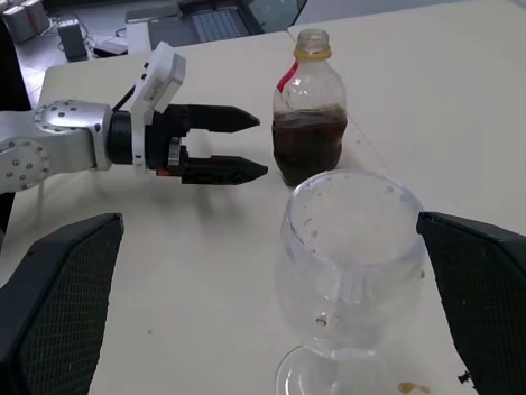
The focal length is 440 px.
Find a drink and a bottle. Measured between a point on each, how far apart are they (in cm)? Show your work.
Drink: at (307, 134), depth ≈ 39.4 cm
Bottle: at (311, 94), depth ≈ 38.1 cm
Gap across the image ≈ 3.2 cm
Depth gap = 39.4 − 38.1 = 1.3 cm
Total distance = √(gap across the image² + depth gap²) = √(3.2² + 1.3²) = 3.5 cm
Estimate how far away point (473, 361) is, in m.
0.081
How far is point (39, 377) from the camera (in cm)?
6.2
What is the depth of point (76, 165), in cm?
38.5
